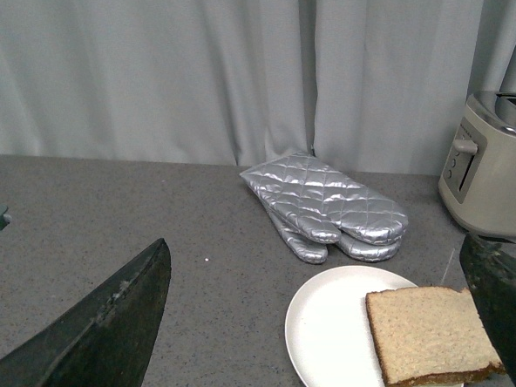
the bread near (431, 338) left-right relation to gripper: right
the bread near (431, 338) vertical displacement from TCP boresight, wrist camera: 26.2 centimetres down
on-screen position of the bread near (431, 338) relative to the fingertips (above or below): below
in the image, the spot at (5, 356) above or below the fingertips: below
